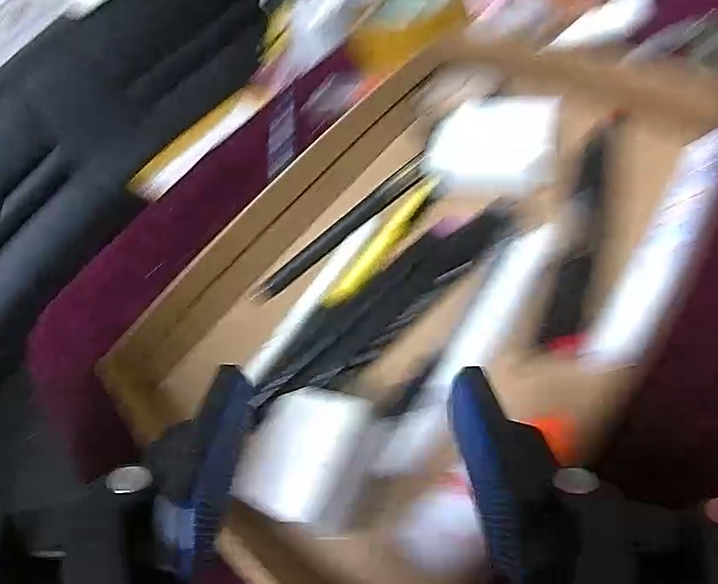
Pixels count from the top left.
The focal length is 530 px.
Does the camera see point (x=451, y=134) from a shorter distance than point (x=89, y=521)? Return a boolean.
Answer:
false
How long would a straight line from point (x=642, y=276) to point (x=451, y=134) be (cm)?
Answer:
I'd say 12.9 centimetres.
What distance separates point (x=455, y=252) from the camera (cm)?
Answer:
Somewhere near 25.0 centimetres.
How much farther from the viewer is point (x=237, y=328) than point (x=642, y=276) (cm)?
Answer:
8.5 centimetres.
How far away from the viewer does point (x=666, y=260) sit (cm)?
Answer:
20.9 centimetres.
